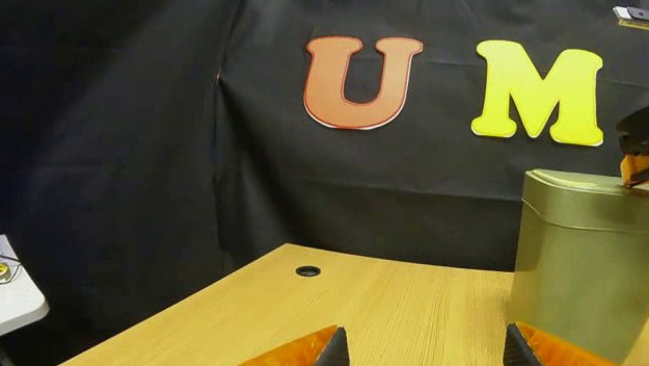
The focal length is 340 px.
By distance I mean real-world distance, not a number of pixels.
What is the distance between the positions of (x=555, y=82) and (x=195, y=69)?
910 mm

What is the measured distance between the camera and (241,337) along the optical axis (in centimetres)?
42.4

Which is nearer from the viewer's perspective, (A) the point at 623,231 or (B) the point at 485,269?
(A) the point at 623,231

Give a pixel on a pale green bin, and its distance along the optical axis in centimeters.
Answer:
(593, 271), 24.4 centimeters

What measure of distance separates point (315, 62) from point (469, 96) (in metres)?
0.393

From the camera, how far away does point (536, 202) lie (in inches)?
12.82

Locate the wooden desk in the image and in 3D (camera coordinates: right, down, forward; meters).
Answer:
(396, 303), at (0.112, 0.232, 0.523)

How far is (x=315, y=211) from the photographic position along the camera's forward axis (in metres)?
0.806

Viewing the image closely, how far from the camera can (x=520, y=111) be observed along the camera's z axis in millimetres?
641

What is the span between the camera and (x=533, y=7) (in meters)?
0.610

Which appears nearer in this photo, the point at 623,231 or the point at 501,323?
the point at 623,231

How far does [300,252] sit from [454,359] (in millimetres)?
477

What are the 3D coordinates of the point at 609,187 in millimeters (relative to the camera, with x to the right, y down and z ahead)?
(266, 2, 230)

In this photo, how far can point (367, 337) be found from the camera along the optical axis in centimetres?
42.5

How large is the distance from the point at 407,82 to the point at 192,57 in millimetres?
578

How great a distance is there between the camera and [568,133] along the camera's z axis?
1.966 ft

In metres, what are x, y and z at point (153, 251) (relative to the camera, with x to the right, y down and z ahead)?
(-0.458, 0.181, 0.762)

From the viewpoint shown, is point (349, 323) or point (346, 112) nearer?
point (349, 323)

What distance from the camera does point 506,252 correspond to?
0.652 m
